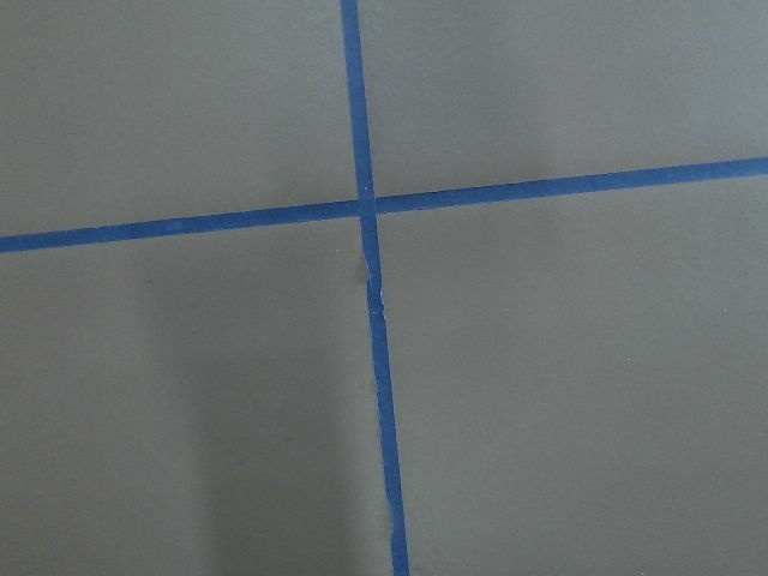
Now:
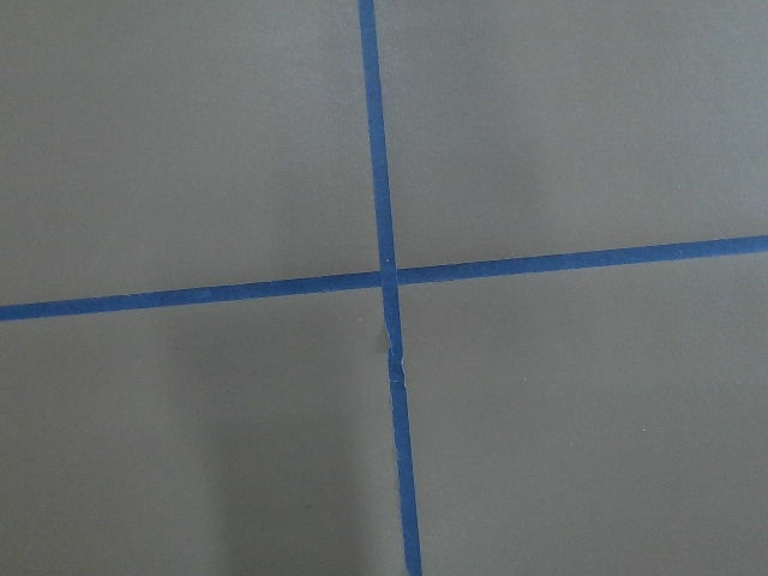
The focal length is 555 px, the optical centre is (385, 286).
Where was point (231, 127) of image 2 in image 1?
[198, 48]
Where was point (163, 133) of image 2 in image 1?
[127, 56]
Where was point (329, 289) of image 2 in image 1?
[305, 219]
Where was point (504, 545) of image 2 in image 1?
[485, 476]
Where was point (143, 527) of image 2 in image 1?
[121, 462]
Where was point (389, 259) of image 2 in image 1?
[367, 187]
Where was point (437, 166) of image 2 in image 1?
[417, 87]
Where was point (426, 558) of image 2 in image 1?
[407, 489]
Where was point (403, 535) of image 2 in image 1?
[384, 467]
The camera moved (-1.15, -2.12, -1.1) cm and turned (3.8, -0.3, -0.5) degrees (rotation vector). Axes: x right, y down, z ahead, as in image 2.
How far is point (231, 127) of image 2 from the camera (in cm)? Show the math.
Same point in image 1: (198, 48)
Lens distortion: small
With the camera's turn undone = (198, 48) rotated by (-3.8, 0.3, 0.5) degrees = (208, 89)
Shift in y = 89 - 127 = -38 px
Pixels from centre = 89 - 286 = -197 px
Depth = (focal length · move down - pixels from centre · move ahead) / shift = (555 · (-2.12) - (-197) · (-1.1)) / (-38) = (-1176.6 - 216.7) / (-38) = -1393.3 / (-38) = 36.7 cm
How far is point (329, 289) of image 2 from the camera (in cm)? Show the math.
Same point in image 1: (305, 219)
Lens distortion: small
With the camera's turn undone = (305, 219) rotated by (-3.8, 0.3, 0.5) degrees = (309, 255)
Shift in y = 255 - 289 = -34 px
Pixels from centre = 255 - 286 = -31 px
Depth = (focal length · move down - pixels from centre · move ahead) / shift = (555 · (-2.12) - (-31) · (-1.1)) / (-34) = (-1176.6 - 34.1) / (-34) = -1210.7 / (-34) = 35.6 cm
